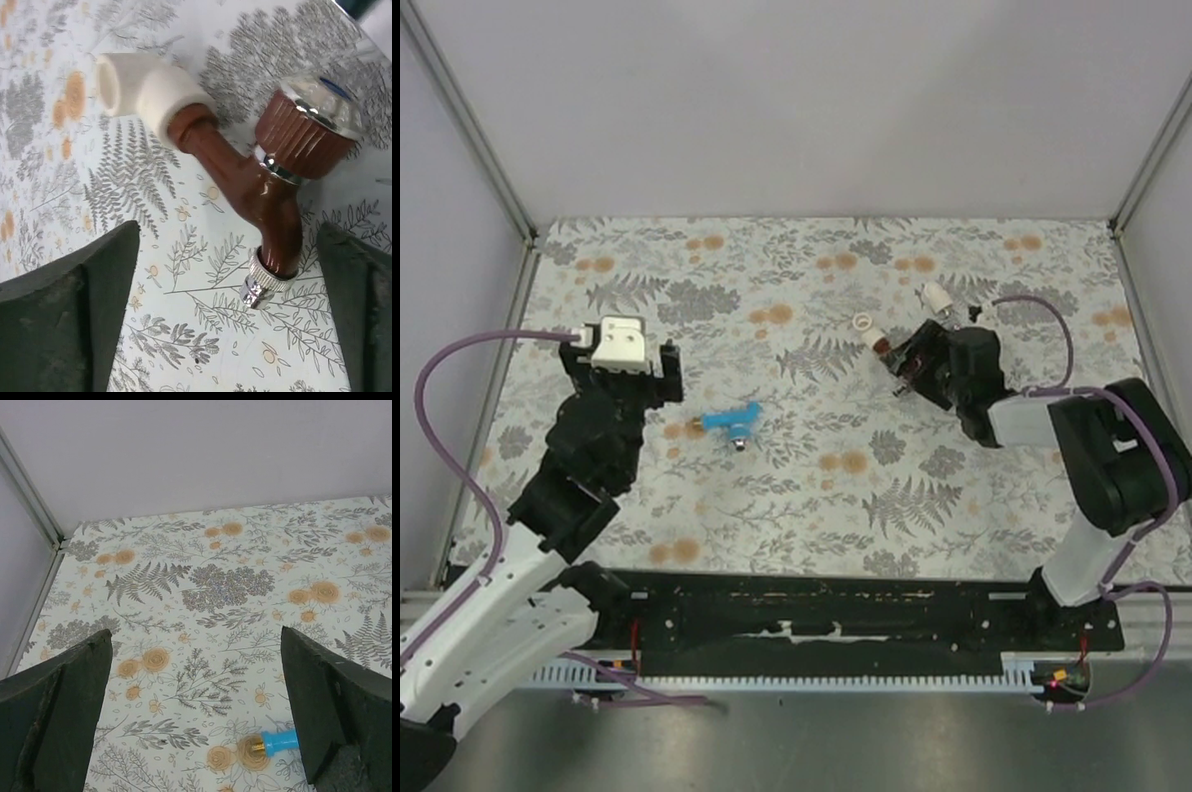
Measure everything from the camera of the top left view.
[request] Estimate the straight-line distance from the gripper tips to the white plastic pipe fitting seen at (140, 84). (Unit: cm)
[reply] 9.0
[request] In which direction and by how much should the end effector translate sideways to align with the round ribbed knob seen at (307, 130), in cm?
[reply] right by 2.9
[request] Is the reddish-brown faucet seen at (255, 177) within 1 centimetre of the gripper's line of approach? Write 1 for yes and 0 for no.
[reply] 0
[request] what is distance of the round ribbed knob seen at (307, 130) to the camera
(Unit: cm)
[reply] 11.8
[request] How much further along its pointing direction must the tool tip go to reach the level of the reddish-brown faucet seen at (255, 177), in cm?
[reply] 1.0
